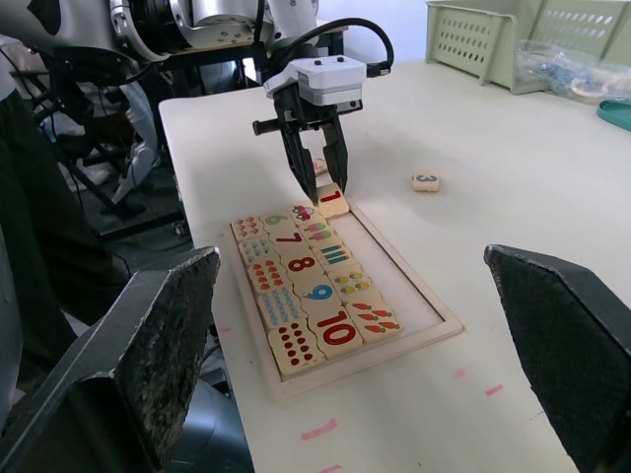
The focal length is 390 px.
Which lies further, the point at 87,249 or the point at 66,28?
the point at 87,249

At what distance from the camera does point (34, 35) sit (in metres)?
0.317

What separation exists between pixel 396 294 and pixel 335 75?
170 mm

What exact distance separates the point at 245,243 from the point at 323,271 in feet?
0.265

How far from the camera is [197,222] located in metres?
0.383

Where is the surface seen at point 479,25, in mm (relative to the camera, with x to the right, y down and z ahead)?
(285, -358, 645)

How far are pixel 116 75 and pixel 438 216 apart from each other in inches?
13.61

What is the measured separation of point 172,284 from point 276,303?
206 millimetres

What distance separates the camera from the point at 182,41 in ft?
1.152

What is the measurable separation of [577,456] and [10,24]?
0.438m

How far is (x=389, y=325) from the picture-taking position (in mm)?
252

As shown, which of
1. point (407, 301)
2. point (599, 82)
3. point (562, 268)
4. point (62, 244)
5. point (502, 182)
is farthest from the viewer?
point (62, 244)

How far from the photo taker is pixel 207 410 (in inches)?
16.97

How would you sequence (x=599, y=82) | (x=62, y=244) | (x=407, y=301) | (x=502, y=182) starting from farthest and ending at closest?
1. (x=62, y=244)
2. (x=599, y=82)
3. (x=502, y=182)
4. (x=407, y=301)

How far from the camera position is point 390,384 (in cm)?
22.2

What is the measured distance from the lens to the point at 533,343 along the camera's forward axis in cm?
8.1

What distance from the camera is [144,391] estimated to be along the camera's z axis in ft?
0.203

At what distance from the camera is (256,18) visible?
327 mm

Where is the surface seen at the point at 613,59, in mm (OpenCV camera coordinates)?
(524, -302, 650)

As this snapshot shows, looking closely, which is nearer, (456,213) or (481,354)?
(481,354)

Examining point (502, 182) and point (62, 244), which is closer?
point (502, 182)

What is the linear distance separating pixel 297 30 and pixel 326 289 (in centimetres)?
22.5

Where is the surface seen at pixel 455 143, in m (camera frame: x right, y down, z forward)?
(0.178, -0.113, 0.480)
